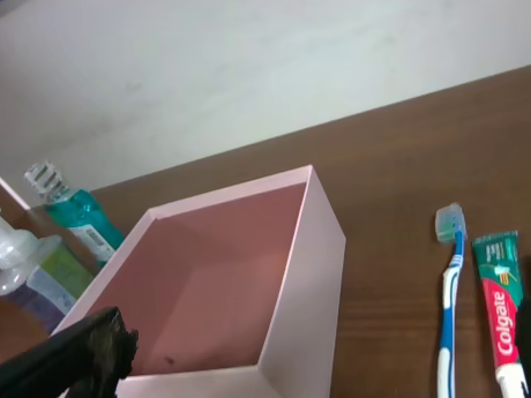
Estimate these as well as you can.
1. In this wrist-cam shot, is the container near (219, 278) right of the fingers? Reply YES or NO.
NO
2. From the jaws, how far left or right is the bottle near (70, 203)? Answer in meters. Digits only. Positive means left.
+0.264
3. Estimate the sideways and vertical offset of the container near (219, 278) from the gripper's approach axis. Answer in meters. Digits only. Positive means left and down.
+0.095, +0.189
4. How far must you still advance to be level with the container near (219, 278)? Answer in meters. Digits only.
0.261
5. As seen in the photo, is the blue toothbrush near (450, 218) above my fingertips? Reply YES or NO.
YES
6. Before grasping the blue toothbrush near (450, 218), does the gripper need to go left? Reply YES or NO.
NO
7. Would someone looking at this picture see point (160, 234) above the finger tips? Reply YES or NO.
YES
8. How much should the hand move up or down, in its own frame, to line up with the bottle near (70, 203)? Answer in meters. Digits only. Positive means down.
+0.117
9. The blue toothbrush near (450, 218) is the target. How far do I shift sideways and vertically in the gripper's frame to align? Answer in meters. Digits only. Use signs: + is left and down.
-0.126, +0.088
